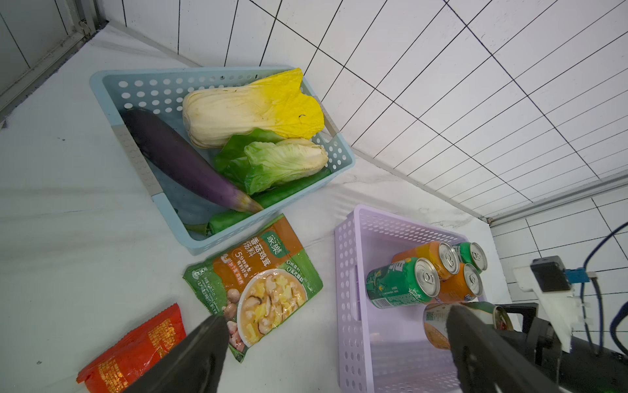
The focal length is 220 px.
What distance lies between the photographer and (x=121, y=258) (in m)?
0.245

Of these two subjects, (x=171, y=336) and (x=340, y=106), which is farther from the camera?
(x=340, y=106)

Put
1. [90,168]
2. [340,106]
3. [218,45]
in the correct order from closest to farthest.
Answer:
[90,168] → [218,45] → [340,106]

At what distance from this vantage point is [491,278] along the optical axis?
2.237 feet

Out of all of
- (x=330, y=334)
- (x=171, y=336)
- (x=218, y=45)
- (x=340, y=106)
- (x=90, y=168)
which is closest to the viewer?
(x=171, y=336)

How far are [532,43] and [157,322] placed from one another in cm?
64.7

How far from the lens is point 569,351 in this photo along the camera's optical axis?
231 millimetres

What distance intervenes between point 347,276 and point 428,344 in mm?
255

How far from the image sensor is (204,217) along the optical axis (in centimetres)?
30.1

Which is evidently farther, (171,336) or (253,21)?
(253,21)

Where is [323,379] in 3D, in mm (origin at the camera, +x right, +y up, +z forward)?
(-2, -240, 311)

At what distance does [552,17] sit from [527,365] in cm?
50.0

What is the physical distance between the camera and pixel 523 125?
492 millimetres

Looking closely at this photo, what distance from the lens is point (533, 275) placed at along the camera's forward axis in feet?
0.782

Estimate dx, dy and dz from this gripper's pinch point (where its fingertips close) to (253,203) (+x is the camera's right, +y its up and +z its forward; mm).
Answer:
(-94, 43, 193)

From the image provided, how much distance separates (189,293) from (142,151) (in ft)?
0.558

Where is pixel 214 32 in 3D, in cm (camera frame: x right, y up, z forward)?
(-18.7, 25.9, 37.0)

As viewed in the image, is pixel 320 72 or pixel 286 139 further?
pixel 320 72

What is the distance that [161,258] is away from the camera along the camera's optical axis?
10.38 inches

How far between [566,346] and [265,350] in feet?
1.081

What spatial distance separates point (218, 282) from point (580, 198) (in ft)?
3.125

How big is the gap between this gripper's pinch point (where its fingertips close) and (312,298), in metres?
0.272

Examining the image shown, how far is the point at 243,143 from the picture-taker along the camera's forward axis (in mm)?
306

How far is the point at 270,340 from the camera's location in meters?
0.295

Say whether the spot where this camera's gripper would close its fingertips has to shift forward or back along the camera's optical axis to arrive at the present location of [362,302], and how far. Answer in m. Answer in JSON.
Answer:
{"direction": "forward", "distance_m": 0.201}

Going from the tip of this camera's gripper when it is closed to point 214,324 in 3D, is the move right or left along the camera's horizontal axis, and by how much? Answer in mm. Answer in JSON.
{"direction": "left", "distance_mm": 44}

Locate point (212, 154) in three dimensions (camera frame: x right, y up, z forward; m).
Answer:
(-0.169, 0.060, 0.329)
